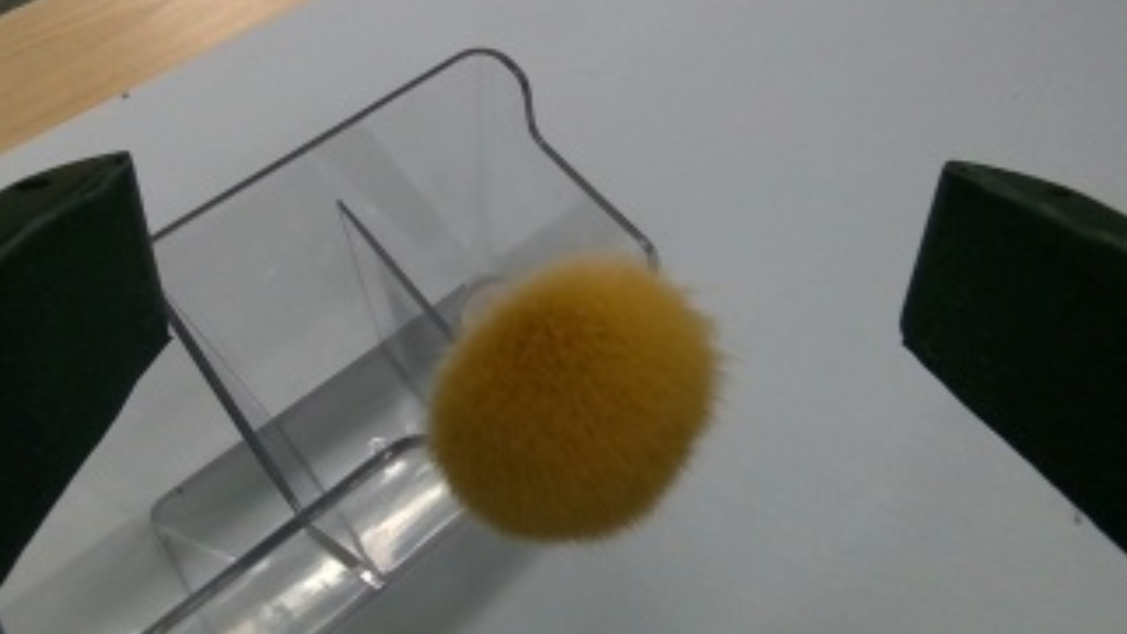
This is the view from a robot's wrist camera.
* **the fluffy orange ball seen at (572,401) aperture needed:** 1.0 in.
